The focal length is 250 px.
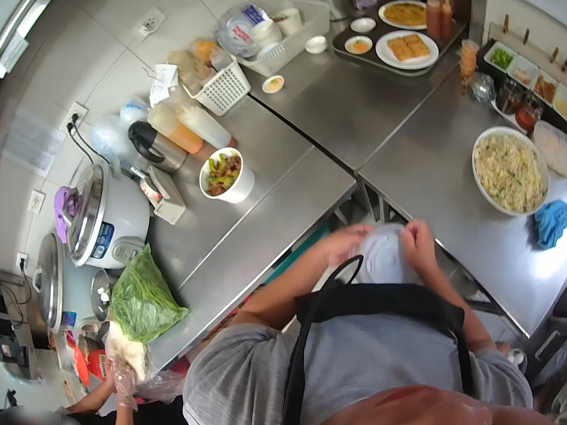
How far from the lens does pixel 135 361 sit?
61.3 centimetres

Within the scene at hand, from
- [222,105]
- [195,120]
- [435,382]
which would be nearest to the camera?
[435,382]

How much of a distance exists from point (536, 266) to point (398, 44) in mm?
689

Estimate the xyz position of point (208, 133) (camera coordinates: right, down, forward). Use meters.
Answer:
(-0.206, -0.211, 0.630)

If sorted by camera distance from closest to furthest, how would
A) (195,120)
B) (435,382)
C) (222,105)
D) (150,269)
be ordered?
(435,382) < (195,120) < (150,269) < (222,105)

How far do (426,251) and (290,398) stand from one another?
1.179 feet

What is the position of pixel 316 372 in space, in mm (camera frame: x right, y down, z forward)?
(27, 147, 194)

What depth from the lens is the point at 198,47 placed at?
0.65m

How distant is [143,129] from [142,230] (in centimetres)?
32.3

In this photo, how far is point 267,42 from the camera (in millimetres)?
739

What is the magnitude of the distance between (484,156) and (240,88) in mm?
726

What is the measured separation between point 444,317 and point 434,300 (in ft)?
0.10

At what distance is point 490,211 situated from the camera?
417 mm

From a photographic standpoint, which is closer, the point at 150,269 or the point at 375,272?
the point at 375,272

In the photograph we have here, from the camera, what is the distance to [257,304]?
384 mm

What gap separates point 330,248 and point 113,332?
872 mm

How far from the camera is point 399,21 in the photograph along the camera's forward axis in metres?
0.57

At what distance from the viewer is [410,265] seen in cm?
41.3

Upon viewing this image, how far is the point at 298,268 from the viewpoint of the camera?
44.0 centimetres

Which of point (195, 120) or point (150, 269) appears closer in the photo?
point (195, 120)

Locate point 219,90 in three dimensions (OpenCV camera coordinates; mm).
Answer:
(-207, -378, 699)

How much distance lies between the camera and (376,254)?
0.42 metres
